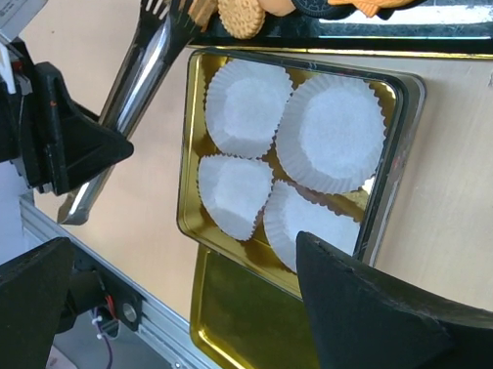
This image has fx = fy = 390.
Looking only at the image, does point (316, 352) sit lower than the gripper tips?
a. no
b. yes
b. yes
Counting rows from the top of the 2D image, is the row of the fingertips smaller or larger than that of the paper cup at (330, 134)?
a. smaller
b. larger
b. larger
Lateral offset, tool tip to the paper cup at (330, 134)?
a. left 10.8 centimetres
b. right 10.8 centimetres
b. right 10.8 centimetres
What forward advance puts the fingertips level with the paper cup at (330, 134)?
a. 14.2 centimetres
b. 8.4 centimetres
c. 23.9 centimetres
a. 14.2 centimetres
